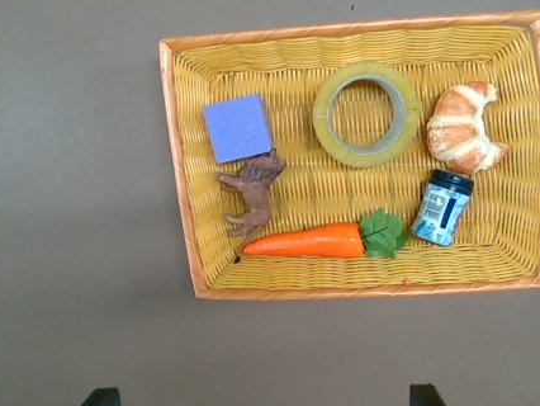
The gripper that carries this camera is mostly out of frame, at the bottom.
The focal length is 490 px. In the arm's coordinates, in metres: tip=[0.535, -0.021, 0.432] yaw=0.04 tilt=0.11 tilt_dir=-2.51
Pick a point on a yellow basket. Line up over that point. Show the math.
Yellow basket: pixel (179, 161)
Spot straight below the gripper: (318, 201)
Gap right in the picture ≈ -0.143 m
Gap up in the picture ≈ 0.054 m
Picture right, in the arm's axes = (cos(yaw), sin(yaw)) = (cos(0.04), sin(0.04)) = (0.999, 0.040)
Picture up, in the arm's axes = (-sin(yaw), cos(yaw)) = (-0.040, 0.999)
Move = gap right * picture right + gap up * picture up = -0.143 * (0.999, 0.040) + 0.054 * (-0.040, 0.999) = (-0.145, 0.048) m
New position = tip + move = (0.535, -0.021) + (-0.145, 0.048) = (0.390, 0.027) m
Distance to move = sqrt((-0.145)^2 + 0.048^2) = 0.153 m
Lined up already (within 0.02 m)? 0.153 >= 0.02, so no
